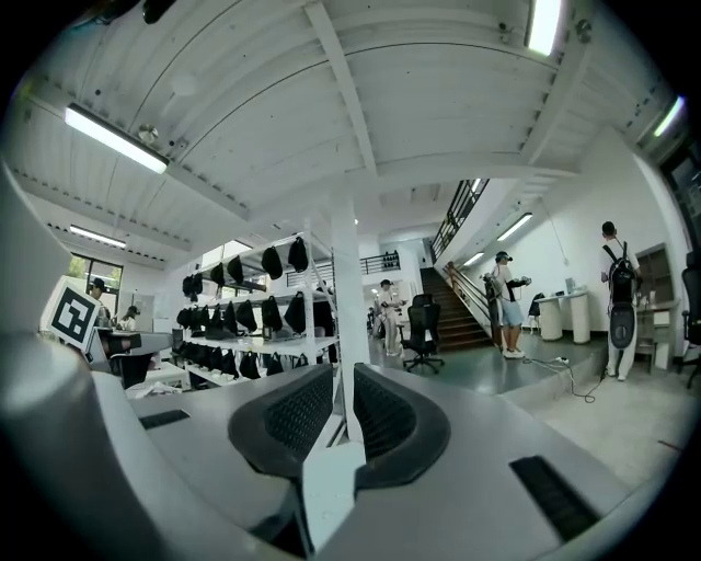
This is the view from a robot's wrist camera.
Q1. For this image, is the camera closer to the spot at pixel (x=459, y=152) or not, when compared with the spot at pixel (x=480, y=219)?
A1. yes

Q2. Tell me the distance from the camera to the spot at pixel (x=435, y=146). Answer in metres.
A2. It's about 1.37 m away.

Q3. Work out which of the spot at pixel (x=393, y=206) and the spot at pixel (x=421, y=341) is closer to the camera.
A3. Should be the spot at pixel (x=421, y=341).

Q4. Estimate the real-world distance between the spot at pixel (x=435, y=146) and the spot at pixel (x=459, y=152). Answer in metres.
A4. Around 0.34 m, point to point.

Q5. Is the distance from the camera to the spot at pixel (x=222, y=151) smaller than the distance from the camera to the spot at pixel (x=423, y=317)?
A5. yes

